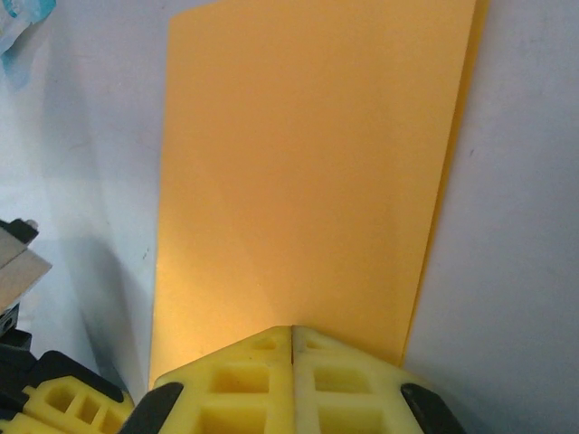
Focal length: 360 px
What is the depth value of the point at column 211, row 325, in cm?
12.2 cm
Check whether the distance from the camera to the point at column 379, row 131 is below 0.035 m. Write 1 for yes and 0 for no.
0
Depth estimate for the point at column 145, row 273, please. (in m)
0.150 m
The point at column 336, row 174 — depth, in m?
0.086 m
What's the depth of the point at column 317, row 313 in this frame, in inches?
3.6 in
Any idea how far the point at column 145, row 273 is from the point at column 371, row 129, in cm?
11.4 cm
